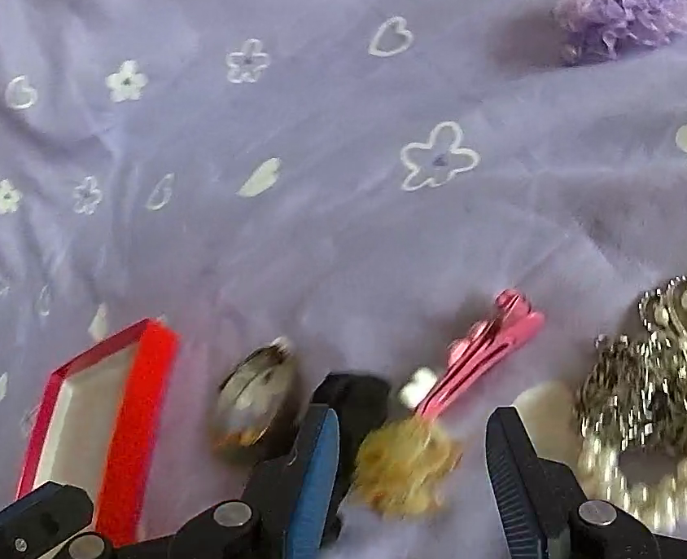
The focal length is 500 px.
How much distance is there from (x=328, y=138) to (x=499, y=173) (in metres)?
0.141

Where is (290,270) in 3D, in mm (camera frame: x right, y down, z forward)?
(-30, -5, 281)

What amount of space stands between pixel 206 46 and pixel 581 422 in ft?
1.480

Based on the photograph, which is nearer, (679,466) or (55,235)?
(679,466)

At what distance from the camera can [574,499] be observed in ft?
0.255

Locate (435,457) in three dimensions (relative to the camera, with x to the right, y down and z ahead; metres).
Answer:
(0.031, 0.062, 0.164)

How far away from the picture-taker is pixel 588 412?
142mm

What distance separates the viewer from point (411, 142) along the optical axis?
0.896 feet

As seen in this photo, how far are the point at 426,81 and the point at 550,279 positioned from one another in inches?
6.93

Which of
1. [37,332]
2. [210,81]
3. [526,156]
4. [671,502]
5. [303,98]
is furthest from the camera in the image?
[37,332]

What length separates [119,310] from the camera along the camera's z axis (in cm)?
42.8

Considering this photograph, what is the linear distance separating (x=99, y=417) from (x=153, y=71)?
0.330 m

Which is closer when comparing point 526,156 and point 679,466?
point 679,466

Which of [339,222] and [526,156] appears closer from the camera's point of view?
[526,156]

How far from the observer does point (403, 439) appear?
0.162 metres

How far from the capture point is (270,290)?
0.930 ft

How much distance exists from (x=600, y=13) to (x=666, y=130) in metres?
0.081

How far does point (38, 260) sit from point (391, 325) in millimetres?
519

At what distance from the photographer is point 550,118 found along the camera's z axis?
8.64 inches

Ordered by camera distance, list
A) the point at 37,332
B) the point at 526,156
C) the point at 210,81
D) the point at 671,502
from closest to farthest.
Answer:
the point at 671,502 < the point at 526,156 < the point at 210,81 < the point at 37,332

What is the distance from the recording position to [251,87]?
421 mm

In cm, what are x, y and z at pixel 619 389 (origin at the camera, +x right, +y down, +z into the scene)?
(8.6, 3.5, 13.8)

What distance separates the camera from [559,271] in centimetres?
17.8
